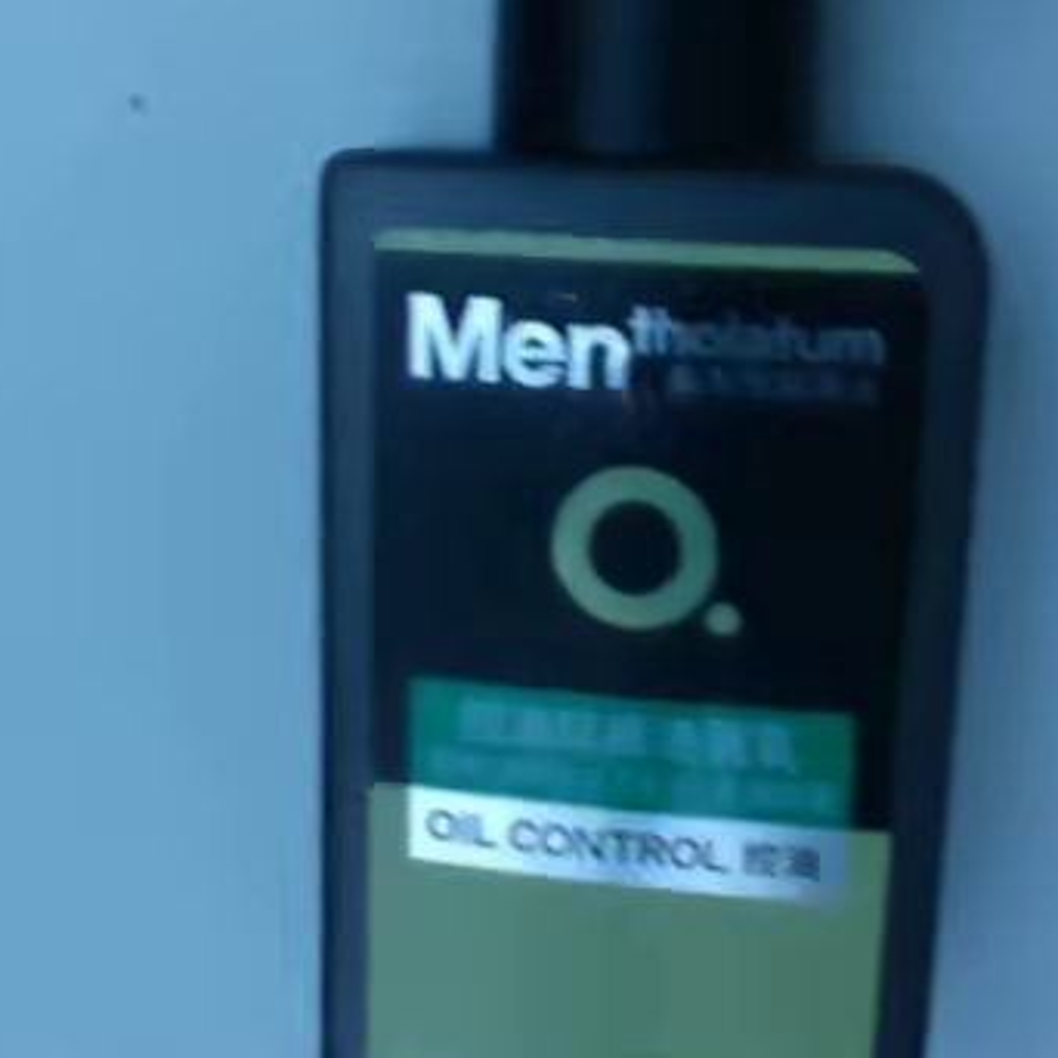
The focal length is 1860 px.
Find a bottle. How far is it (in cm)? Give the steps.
Pixel: (641, 651)
Opposite edges: (326, 508), (969, 508)
Apparent size = 969 - 326 = 643 px
True size ≈ 5.9 cm
Distance from the camera = focal length · true size / apparent size = 1860 · 5.9 / 643 = 17.1 cm
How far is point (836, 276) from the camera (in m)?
0.165
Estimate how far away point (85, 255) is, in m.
0.216
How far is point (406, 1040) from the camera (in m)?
0.194
